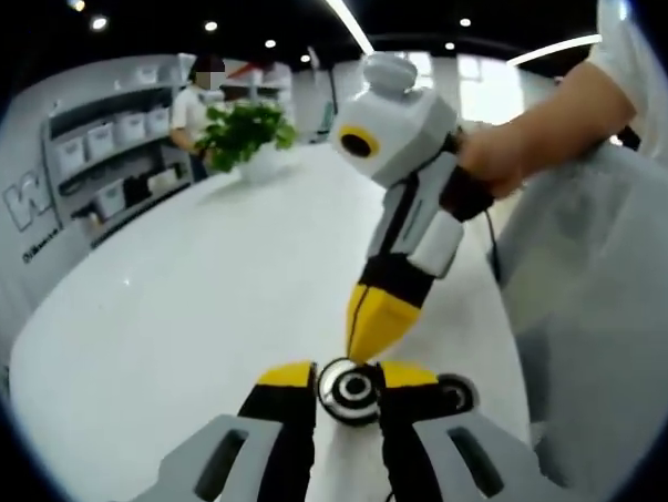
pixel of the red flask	Can't see any red flask
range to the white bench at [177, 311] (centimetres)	24.0
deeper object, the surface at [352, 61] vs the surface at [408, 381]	surface at [352, 61]
